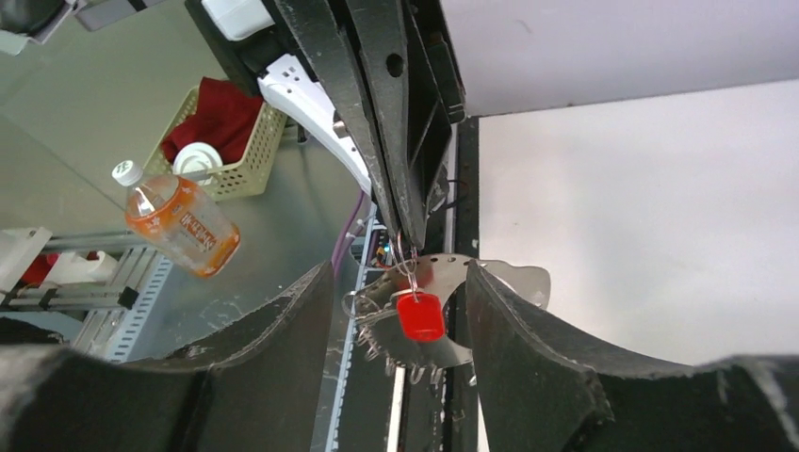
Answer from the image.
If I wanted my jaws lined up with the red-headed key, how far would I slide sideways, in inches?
right 0.4
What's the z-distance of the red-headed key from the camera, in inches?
7.9
